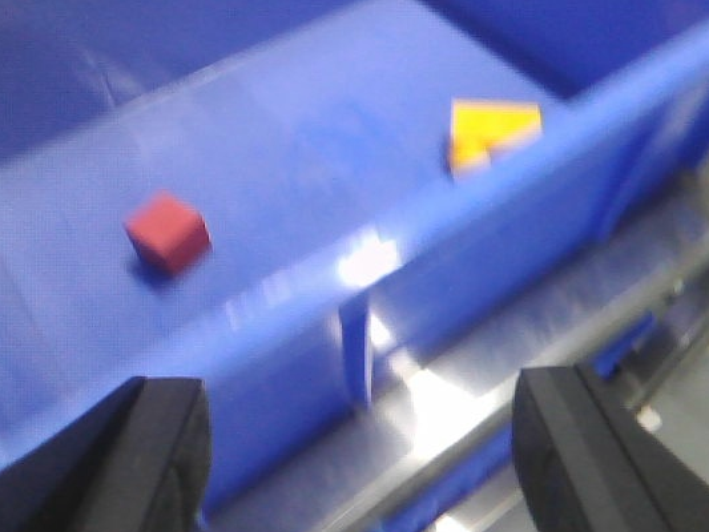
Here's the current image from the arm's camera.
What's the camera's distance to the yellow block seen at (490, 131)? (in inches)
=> Roughly 17.9 inches from the viewpoint.
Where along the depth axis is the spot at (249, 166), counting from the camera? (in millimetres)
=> Depth: 485 millimetres.
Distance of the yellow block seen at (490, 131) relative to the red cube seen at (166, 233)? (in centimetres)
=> Around 22.9 centimetres.
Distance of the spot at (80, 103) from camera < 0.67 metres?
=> Yes.
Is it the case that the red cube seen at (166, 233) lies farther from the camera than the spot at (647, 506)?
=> Yes.
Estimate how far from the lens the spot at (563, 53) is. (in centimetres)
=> Approximately 51.2 centimetres.
